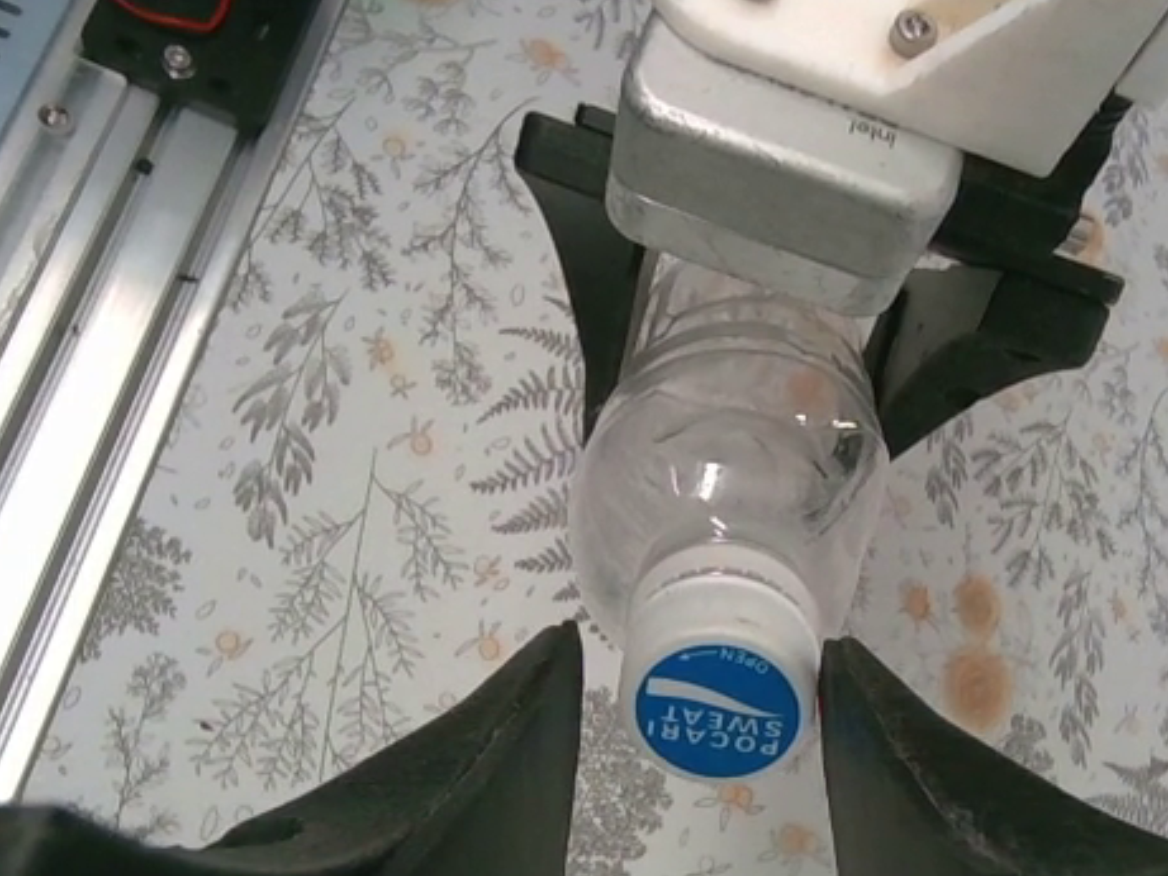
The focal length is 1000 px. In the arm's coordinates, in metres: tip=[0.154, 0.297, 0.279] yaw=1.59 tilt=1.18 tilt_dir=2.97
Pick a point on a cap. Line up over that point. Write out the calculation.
Cap: pixel (720, 700)
Where the gripper would land: (700, 658)
Error right in the image ≈ 0.002 m
Error up in the image ≈ -0.007 m
Image right, in the arm's axes = (cos(yaw), sin(yaw)) = (cos(1.59), sin(1.59)) = (-0.019, 1.000)
Image up, in the arm's axes = (-sin(yaw), cos(yaw)) = (-1.000, -0.019)
Move = error right * image right + error up * image up = 0.002 * (-0.019, 1.000) + (-0.007) * (-1.000, -0.019) = (0.007, 0.002) m
Goal = tip + move = (0.154, 0.297) + (0.007, 0.002) = (0.161, 0.299) m
Distance to move = sqrt(0.007^2 + 0.002^2) = 0.007 m
Lined up to begin with (within 0.02 m)? 0.007 < 0.02, so yes
